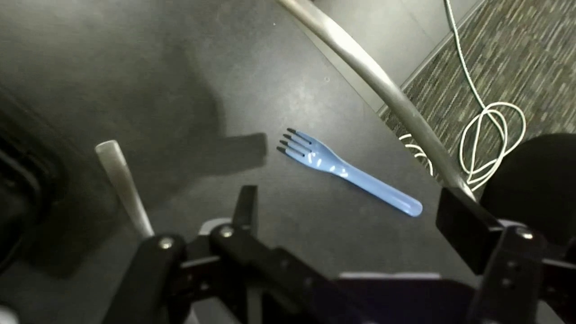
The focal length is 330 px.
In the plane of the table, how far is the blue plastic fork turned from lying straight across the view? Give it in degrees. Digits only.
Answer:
28
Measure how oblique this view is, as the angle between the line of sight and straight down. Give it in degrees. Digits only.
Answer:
17
